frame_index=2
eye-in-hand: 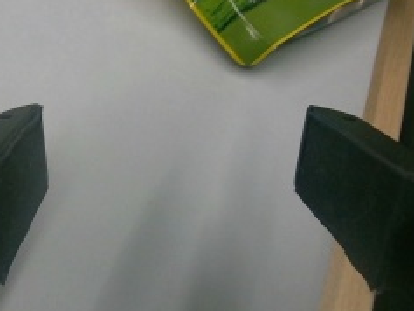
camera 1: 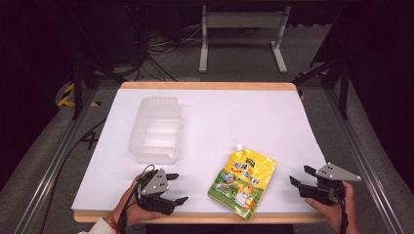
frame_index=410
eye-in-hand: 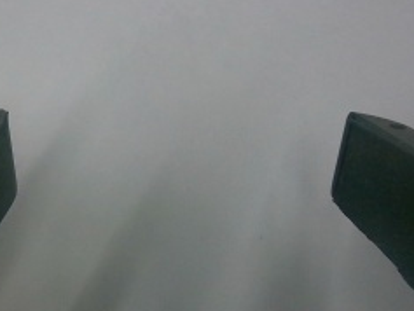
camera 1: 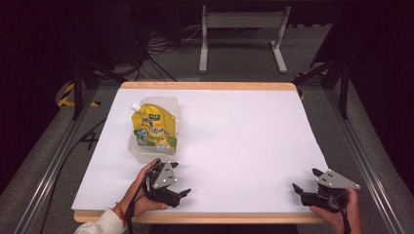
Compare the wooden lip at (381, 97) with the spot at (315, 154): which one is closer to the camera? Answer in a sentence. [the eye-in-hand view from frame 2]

I'd say the spot at (315, 154).

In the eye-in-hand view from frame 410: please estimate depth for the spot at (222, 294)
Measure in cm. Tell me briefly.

Roughly 11.4 centimeters.

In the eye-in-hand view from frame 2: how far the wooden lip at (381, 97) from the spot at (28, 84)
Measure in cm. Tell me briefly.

Estimated: 15.5 centimeters.

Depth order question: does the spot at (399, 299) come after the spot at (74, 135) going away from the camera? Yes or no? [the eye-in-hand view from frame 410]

no

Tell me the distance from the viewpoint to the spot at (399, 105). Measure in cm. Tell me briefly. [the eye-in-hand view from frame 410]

Close to 14.4 centimeters.

